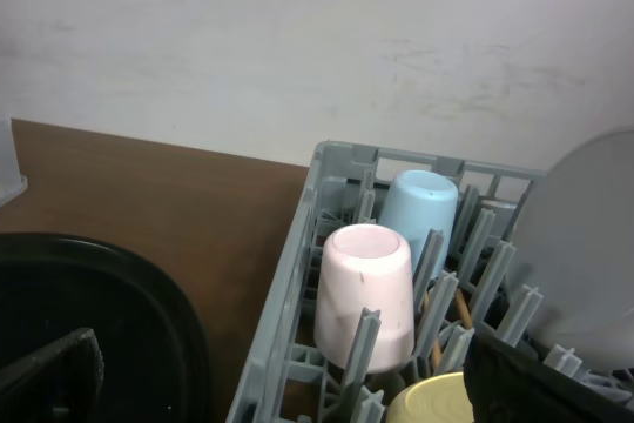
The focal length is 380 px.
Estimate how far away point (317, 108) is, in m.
0.59
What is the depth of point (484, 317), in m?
0.33
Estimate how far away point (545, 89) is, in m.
0.51
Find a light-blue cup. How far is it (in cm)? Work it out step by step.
Pixel: (418, 210)
Edge pixels: (380, 214), (451, 228)
Span in pixels = √((451 − 380)² + (228 − 214)²) = 72 px
Real span ≈ 6.3 cm
Distance = focal length × real span / span in pixels = 380 × 6.3 / 72 = 33.2 cm
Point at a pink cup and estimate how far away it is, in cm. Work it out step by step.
Pixel: (366, 264)
Edge pixels: (317, 299), (411, 299)
Span in pixels = 411 − 317 = 94 px
Real span ≈ 6.3 cm
Distance = focal length × real span / span in pixels = 380 × 6.3 / 94 = 25.5 cm
